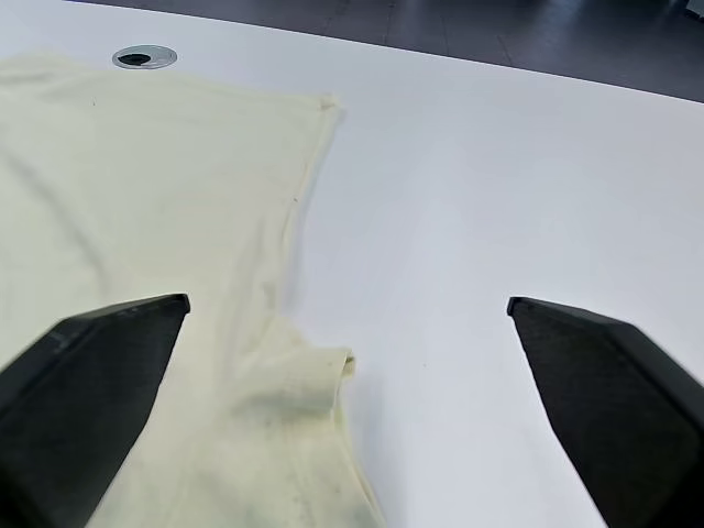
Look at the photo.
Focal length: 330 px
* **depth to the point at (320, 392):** 149 mm.
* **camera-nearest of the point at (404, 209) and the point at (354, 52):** The point at (404, 209).
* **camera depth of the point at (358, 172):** 260 mm.
